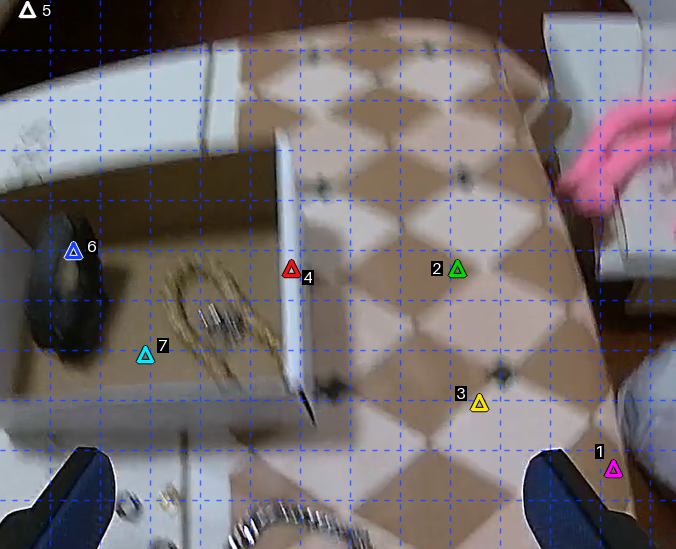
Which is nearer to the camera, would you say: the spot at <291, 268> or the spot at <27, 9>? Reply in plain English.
The spot at <291, 268> is closer.
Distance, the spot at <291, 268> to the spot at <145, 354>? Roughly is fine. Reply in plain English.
About 0.11 m.
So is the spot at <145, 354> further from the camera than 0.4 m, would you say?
Nope.
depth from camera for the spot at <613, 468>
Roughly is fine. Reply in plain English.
Roughly 0.24 m.
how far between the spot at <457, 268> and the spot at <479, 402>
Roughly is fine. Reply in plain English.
Approximately 0.07 m.
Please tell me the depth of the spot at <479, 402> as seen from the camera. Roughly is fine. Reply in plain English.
Looks like 0.26 m.
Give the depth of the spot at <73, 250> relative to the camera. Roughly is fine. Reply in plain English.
0.26 m, roughly.
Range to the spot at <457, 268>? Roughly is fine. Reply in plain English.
Approximately 0.29 m.
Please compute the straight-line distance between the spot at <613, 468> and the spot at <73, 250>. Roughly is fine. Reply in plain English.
0.29 m or so.
